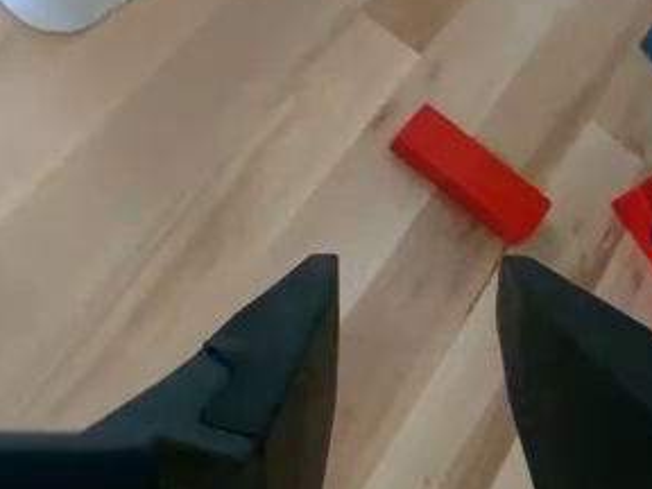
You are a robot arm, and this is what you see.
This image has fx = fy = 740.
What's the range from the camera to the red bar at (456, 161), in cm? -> roughly 33.7 centimeters
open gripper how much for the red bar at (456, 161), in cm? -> roughly 2.8 centimeters
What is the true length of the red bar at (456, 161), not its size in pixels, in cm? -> roughly 7.6 centimeters
